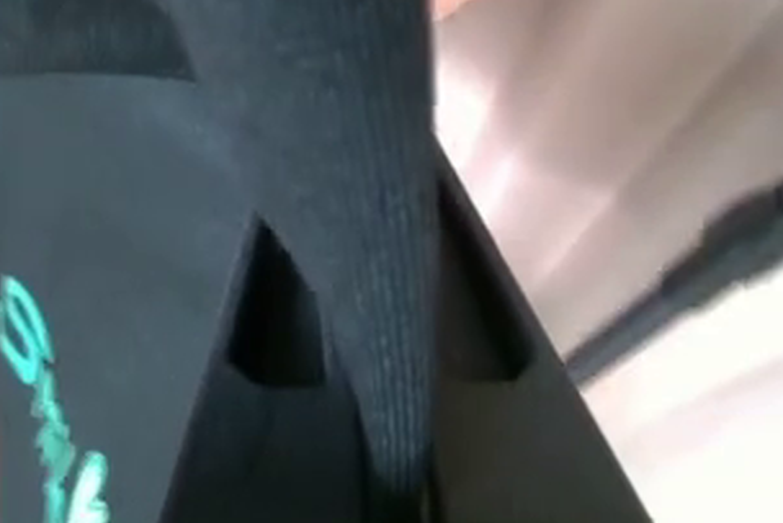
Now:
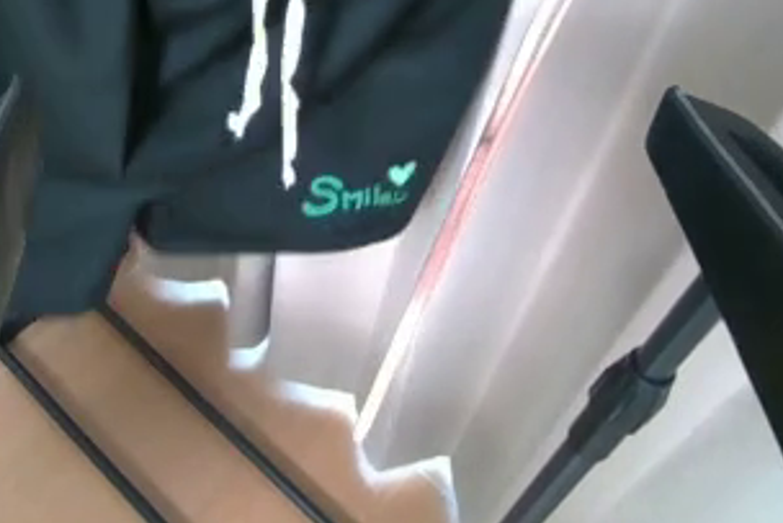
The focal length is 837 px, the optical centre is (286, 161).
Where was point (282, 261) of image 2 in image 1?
hidden
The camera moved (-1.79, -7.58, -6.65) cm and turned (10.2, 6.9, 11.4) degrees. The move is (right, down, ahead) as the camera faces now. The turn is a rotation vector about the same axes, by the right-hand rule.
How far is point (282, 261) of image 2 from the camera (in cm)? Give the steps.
In image 1: hidden, so can't triangulate
Estimated depth ~ 107.9 cm
